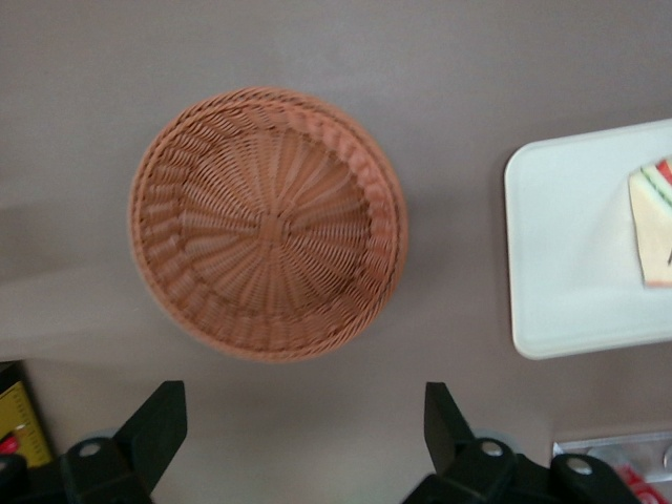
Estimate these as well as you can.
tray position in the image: (562, 263)
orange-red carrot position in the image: No orange-red carrot in this image.
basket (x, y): (268, 224)
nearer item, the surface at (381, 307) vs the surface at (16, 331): The surface at (381, 307).
